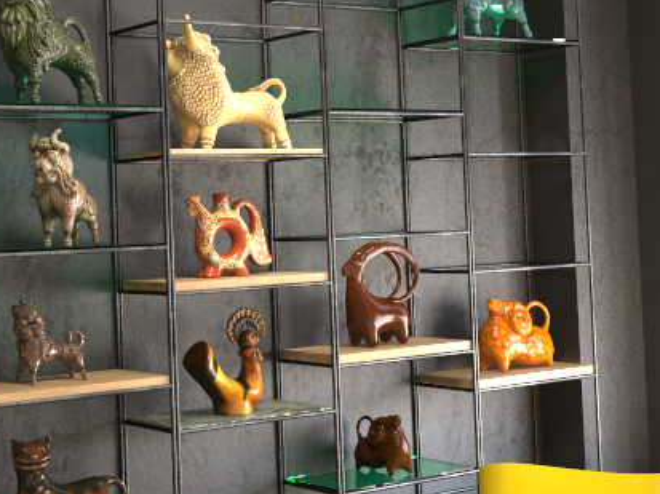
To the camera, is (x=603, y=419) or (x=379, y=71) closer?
(x=379, y=71)

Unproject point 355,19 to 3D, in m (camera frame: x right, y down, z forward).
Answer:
(0.08, -0.67, 4.15)

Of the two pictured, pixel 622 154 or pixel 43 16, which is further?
pixel 622 154

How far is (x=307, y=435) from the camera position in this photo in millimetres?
4035

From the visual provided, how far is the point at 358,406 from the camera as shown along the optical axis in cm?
415

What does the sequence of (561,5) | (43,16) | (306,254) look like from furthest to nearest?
1. (561,5)
2. (306,254)
3. (43,16)

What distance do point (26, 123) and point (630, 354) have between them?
7.00 feet

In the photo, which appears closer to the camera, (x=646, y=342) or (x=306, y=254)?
(x=306, y=254)

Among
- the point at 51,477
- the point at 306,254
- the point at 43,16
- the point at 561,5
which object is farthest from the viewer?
the point at 561,5

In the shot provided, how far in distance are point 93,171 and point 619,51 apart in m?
1.87

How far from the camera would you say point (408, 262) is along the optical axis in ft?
14.0

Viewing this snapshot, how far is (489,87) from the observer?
4.48 metres

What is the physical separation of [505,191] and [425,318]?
1.71 feet

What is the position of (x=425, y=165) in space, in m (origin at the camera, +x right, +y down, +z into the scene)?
(0.29, -0.25, 4.32)

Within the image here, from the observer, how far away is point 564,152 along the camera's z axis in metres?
4.29

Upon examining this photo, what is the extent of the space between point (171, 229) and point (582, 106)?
152cm

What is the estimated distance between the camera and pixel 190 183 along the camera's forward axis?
12.5 feet

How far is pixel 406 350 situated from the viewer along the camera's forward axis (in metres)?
3.92

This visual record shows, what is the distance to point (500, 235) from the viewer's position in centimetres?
450

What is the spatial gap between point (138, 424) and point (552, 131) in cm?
169

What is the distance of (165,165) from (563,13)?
5.24 feet

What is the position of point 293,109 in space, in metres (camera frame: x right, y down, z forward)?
(-0.11, -0.39, 4.01)

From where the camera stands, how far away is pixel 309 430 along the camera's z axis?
4.04m
